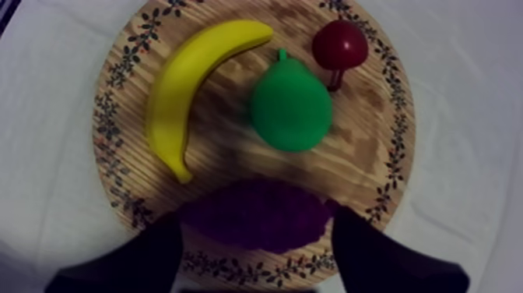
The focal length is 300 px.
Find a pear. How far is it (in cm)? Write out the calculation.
Location: (290, 109)
Endpoints: (257, 82), (325, 133)
Apparent span = √((325 − 257)² + (133 − 82)²) = 85 px
Physical span ≈ 6.4 cm
Distance = focal length × physical span / apparent span = 300 × 6.4 / 85 = 22.6 cm
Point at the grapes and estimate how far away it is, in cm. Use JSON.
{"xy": [257, 215], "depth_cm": 20.9}
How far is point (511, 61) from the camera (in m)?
0.369
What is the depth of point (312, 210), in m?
0.220
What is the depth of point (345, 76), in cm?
28.3
